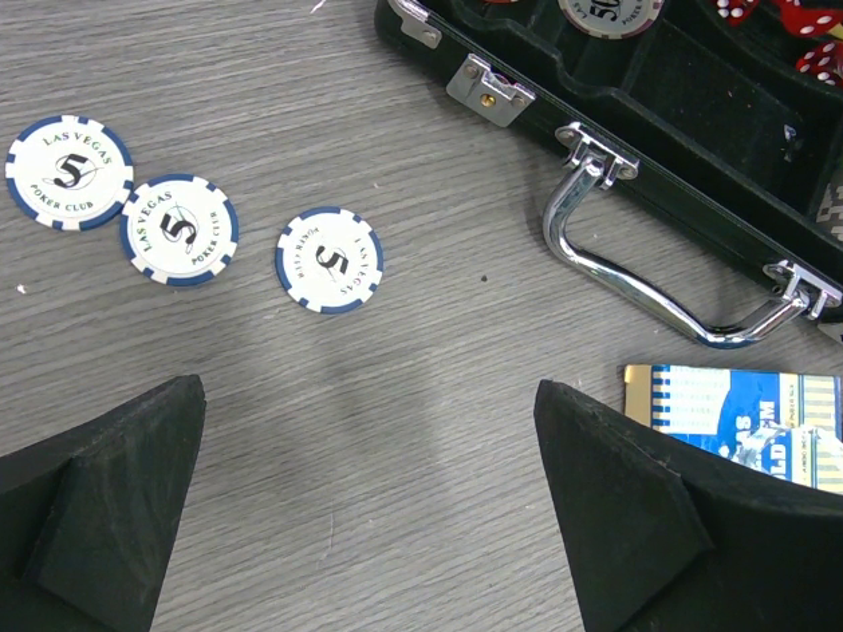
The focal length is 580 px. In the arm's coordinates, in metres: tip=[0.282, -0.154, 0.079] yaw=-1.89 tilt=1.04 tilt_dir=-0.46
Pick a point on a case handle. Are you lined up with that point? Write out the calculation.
Case handle: at (597, 164)
Going straight down, the gripper lands at: (326, 399)
Offset right in the picture ≈ 0.094 m
Offset up in the picture ≈ 0.087 m
Picture right, in the arm's axes = (cos(yaw), sin(yaw)) = (cos(-1.89), sin(-1.89)) = (-0.314, -0.949)
Picture up, in the arm's axes = (-sin(yaw), cos(yaw)) = (0.949, -0.314)
Move = offset right × picture right + offset up × picture up = 0.094 × (-0.314, -0.949) + 0.087 × (0.949, -0.314) = (0.053, -0.117) m
Goal = tip + move = (0.282, -0.154) + (0.053, -0.117) = (0.335, -0.271) m
Distance to move = √(0.053² + (-0.117)²) = 0.128 m
Lined up (within 0.02 m)? 0.128 ≥ 0.02, so no
